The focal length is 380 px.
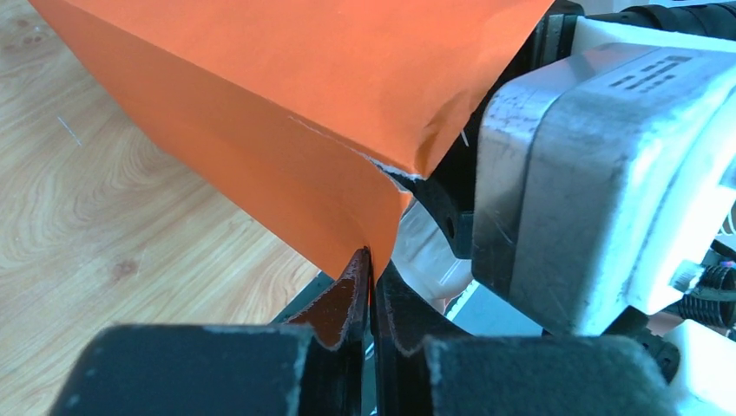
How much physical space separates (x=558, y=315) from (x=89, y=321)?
32.1cm

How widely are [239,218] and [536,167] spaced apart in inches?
11.98

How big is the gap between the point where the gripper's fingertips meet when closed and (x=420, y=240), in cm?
25.9

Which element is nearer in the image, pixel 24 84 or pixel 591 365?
pixel 591 365

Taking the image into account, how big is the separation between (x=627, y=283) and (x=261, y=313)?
1.051ft

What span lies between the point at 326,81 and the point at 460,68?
0.108ft

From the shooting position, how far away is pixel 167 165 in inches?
11.53

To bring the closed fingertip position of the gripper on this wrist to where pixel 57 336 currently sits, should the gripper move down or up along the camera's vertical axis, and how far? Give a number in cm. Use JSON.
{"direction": "down", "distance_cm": 7.0}

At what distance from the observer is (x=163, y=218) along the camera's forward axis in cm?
29.2

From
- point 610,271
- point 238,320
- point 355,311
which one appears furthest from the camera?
point 238,320

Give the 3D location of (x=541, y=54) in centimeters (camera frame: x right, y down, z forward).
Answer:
(4.5, -4.3, 10.0)

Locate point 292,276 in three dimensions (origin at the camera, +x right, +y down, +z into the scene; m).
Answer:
(-0.077, 0.060, 0.347)

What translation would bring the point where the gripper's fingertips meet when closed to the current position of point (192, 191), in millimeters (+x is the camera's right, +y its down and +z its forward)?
(-147, -34, 154)

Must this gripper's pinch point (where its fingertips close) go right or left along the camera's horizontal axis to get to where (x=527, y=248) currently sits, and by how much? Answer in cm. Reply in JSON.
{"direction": "right", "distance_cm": 2.6}

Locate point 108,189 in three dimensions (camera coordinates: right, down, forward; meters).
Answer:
(-0.196, -0.016, 0.274)

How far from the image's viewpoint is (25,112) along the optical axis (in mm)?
249

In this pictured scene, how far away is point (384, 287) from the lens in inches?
3.98

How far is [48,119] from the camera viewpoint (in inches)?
10.05

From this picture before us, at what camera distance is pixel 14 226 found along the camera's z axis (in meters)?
0.247

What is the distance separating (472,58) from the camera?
90 mm

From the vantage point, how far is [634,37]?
72 millimetres

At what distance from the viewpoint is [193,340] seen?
3.3 centimetres

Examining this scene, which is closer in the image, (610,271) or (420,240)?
(610,271)

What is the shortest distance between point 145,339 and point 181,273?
0.301 meters

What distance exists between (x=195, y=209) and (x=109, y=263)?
7.1cm

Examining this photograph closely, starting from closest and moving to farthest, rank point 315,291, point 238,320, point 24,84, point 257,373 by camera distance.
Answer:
point 257,373 → point 24,84 → point 238,320 → point 315,291

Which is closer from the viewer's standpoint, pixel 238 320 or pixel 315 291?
pixel 238 320
